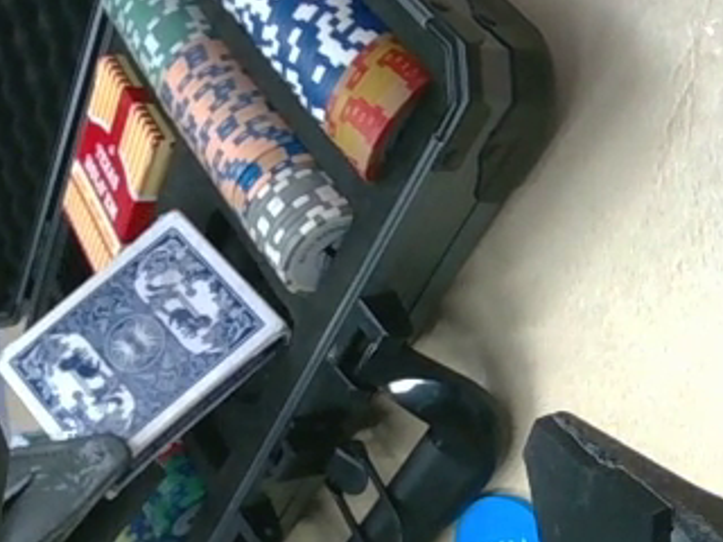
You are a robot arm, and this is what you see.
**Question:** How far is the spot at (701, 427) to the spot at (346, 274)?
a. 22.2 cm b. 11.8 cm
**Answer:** b. 11.8 cm

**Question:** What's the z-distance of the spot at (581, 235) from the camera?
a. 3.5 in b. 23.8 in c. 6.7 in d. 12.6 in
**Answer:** d. 12.6 in

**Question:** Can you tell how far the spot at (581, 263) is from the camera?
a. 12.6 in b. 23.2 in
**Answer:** a. 12.6 in

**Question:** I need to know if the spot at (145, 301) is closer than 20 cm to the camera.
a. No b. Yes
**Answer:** a. No

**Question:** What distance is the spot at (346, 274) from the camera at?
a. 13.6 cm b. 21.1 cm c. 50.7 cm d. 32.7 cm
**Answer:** d. 32.7 cm

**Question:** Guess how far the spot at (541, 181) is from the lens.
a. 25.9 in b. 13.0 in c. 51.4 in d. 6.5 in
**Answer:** b. 13.0 in

